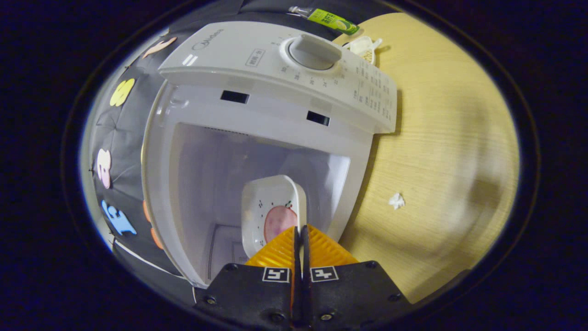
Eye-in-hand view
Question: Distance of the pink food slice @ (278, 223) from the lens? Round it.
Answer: Somewhere near 18 centimetres.

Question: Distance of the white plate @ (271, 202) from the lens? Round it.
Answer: Somewhere near 20 centimetres.

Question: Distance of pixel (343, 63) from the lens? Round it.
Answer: Somewhere near 9 centimetres.

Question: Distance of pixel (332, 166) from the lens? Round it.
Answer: Somewhere near 19 centimetres.

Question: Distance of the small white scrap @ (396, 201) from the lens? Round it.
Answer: Somewhere near 14 centimetres.

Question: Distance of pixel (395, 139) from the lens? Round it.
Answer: Somewhere near 15 centimetres.

